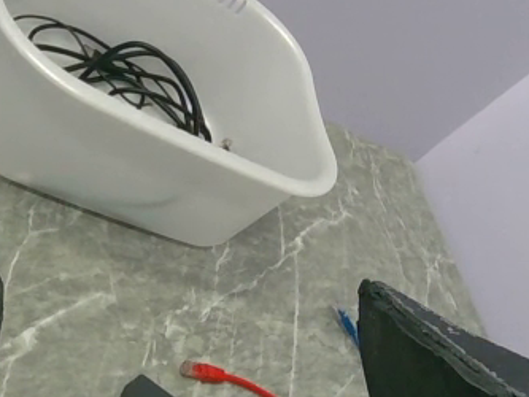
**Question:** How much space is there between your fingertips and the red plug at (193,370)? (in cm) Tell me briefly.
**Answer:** From the fingertips, the distance to the red plug at (193,370) comes to 39.9cm.

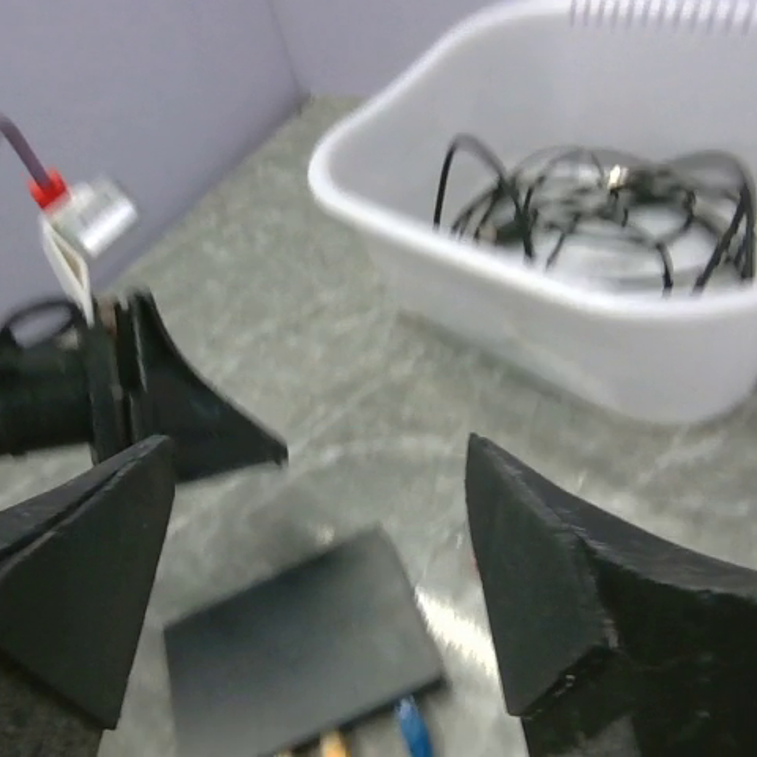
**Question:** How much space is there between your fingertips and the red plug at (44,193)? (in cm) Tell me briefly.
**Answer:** From the fingertips, the distance to the red plug at (44,193) comes to 25.3cm.

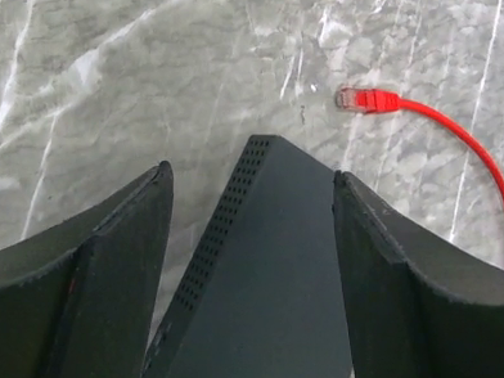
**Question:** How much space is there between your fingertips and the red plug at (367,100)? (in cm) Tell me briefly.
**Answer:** From the fingertips, the distance to the red plug at (367,100) comes to 15.3cm.

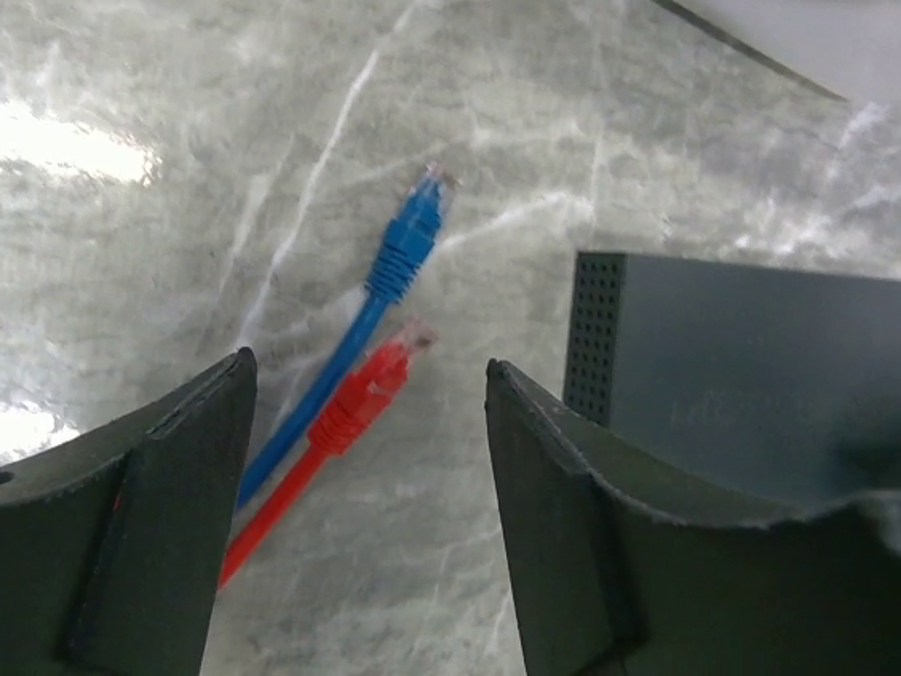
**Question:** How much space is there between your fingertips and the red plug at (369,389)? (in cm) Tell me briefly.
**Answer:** From the fingertips, the distance to the red plug at (369,389) comes to 1.5cm.

